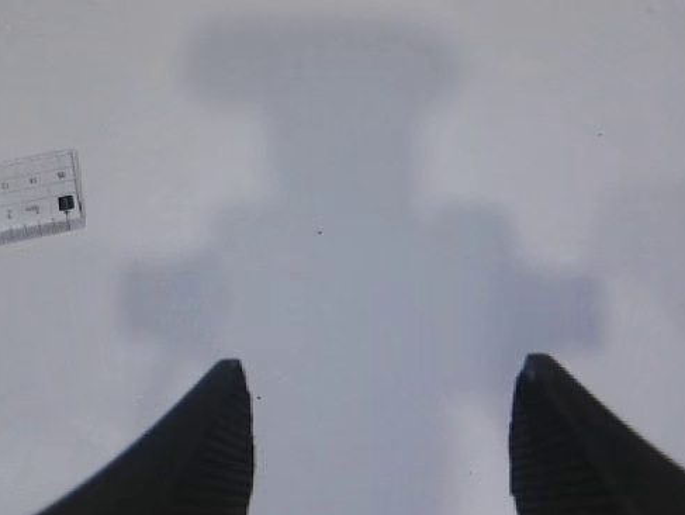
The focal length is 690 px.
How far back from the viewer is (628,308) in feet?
0.728

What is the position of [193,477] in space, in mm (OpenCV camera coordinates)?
(-18, 27, 89)

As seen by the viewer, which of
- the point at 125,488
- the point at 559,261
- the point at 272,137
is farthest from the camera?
the point at 272,137

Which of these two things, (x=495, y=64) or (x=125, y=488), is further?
(x=495, y=64)

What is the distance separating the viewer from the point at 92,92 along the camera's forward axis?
0.261 m

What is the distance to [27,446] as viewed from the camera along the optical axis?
251 millimetres

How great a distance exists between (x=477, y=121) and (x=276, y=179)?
74 mm

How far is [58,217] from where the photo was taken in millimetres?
257

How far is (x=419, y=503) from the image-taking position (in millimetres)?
227

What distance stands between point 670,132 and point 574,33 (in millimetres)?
47

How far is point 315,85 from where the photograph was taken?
0.811 feet

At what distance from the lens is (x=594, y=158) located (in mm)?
228

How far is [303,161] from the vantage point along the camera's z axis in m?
0.245

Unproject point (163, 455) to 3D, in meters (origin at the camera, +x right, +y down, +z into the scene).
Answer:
(-0.022, 0.024, 0.088)

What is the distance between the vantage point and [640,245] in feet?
0.732

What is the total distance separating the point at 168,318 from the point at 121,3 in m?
0.120

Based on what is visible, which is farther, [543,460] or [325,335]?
[325,335]

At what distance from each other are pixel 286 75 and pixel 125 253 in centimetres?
8.6

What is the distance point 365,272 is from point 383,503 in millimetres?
76

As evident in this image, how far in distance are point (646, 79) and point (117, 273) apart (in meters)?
0.196

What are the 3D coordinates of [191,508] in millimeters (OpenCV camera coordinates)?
(-18, 31, 88)

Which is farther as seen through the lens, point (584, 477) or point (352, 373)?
point (352, 373)

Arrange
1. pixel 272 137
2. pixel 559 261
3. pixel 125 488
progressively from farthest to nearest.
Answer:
pixel 272 137 → pixel 559 261 → pixel 125 488
